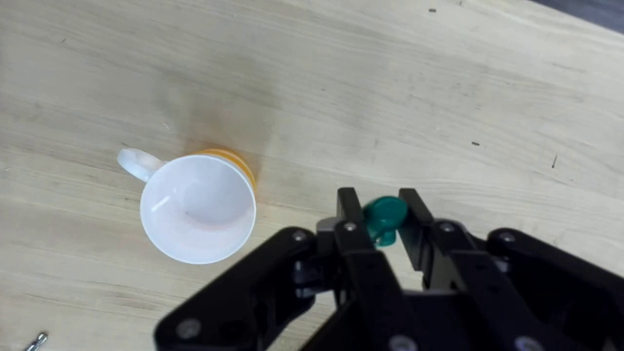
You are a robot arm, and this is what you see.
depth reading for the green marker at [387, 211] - 14.9 centimetres
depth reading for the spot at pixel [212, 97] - 29.9 centimetres
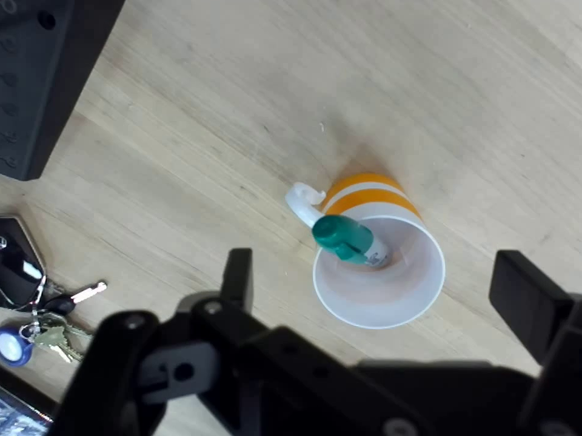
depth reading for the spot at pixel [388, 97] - 28.8 centimetres
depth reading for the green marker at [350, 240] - 20.6 centimetres
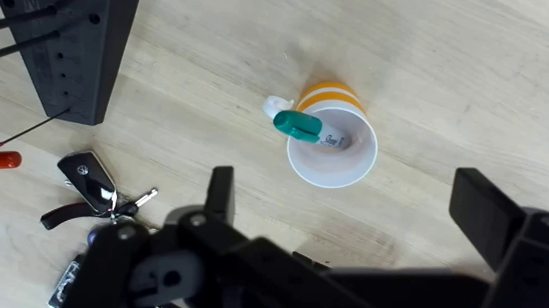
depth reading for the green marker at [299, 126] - 29.1 centimetres
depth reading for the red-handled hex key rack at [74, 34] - 35.8 centimetres
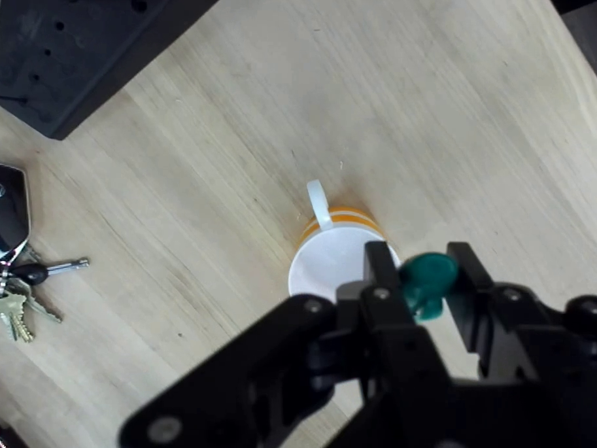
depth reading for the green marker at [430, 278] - 15.0 centimetres
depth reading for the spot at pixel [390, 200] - 37.1 centimetres
